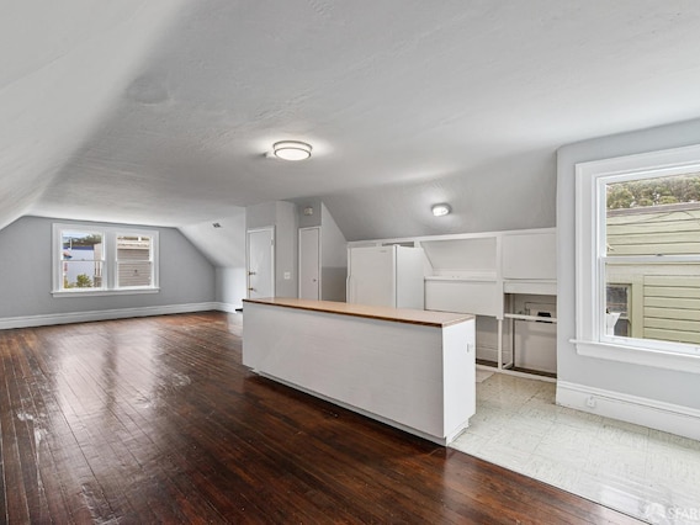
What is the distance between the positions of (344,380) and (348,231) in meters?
3.18

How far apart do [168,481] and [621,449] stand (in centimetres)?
289

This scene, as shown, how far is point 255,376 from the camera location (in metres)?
4.01

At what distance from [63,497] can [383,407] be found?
2.00m

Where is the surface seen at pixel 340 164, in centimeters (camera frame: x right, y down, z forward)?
(-10, -99, 371)

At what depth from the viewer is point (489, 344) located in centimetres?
489

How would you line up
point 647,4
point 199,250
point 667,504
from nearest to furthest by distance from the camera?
point 647,4 < point 667,504 < point 199,250

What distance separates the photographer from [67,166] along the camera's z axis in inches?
139

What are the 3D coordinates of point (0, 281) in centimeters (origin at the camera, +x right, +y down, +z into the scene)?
(-662, 36, 665)

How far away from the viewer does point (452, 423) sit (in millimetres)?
2572

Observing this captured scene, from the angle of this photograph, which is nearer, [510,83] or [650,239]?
[510,83]

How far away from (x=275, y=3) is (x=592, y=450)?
3.14 metres

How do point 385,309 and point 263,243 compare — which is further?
point 263,243

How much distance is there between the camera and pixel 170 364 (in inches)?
175

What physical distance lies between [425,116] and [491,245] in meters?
2.70

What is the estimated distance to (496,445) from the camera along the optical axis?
2562 millimetres

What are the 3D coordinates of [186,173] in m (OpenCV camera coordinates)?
(-1.79, -0.98, 3.93)

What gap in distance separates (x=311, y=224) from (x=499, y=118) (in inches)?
142

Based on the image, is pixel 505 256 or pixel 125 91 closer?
pixel 125 91

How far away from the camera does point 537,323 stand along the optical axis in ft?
14.6

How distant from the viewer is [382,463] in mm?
2281

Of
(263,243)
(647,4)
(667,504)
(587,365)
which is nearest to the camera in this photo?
(647,4)

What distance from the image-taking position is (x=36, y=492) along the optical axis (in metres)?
1.91
